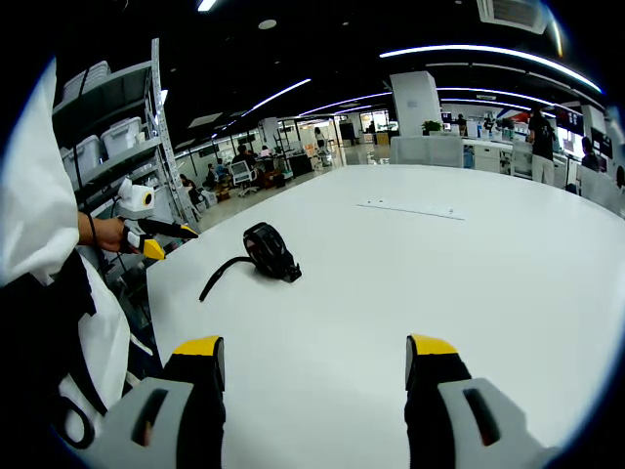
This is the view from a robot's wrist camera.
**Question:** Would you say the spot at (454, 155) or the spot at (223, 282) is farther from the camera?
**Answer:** the spot at (454, 155)

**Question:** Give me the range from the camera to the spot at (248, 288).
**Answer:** approximately 0.331 meters

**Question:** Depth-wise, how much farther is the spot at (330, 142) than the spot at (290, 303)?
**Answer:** approximately 4.750 meters

